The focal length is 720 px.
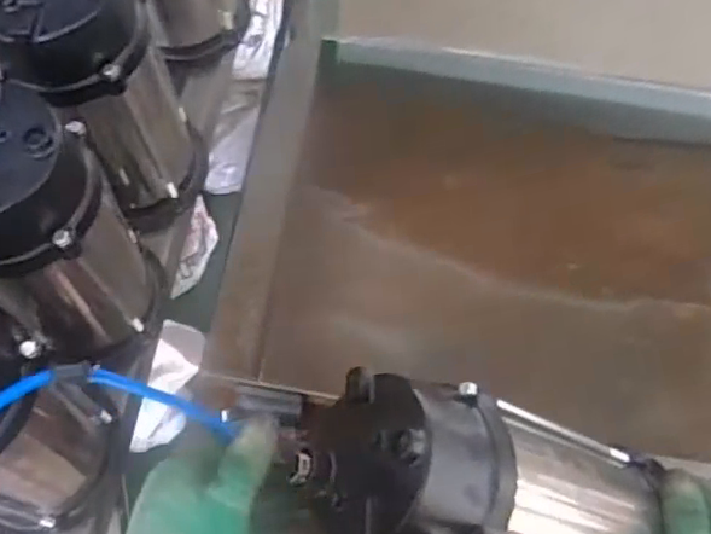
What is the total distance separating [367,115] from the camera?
87.4 centimetres

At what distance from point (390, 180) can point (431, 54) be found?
15.4cm

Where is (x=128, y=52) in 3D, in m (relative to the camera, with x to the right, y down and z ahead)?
(-0.175, -0.165, 0.547)

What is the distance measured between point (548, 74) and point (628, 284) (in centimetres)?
27.2

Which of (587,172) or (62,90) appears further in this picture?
(587,172)

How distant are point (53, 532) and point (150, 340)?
0.18 metres

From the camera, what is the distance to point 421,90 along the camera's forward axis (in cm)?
87.3

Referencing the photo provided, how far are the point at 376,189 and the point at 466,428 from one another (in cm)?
51.9

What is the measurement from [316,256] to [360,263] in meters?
0.05

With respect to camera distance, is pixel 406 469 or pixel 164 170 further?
pixel 164 170

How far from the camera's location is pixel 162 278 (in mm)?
682

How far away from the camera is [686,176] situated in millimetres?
879

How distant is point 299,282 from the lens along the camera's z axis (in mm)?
881

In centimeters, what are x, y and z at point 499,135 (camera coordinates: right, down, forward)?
(17.2, -15.8, 89.4)

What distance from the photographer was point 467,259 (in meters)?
0.93

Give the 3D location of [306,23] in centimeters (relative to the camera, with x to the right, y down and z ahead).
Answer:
(-11.4, -54.8, 163.7)

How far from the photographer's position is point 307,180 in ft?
2.89

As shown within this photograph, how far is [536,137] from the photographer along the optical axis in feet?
2.93

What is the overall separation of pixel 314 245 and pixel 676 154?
0.43 m

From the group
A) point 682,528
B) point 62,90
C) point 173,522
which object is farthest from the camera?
point 62,90

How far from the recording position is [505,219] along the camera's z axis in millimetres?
922

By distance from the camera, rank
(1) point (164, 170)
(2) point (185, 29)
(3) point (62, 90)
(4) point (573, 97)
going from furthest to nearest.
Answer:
(4) point (573, 97)
(2) point (185, 29)
(1) point (164, 170)
(3) point (62, 90)
